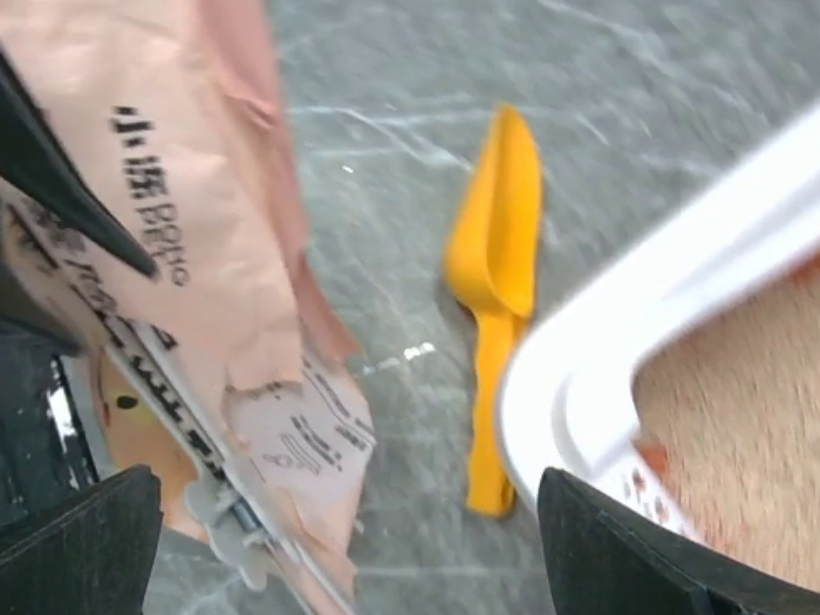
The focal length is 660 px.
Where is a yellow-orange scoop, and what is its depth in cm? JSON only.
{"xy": [490, 268], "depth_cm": 35.5}
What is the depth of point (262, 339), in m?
0.281
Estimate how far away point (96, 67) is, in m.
0.225
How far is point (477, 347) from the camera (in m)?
0.401
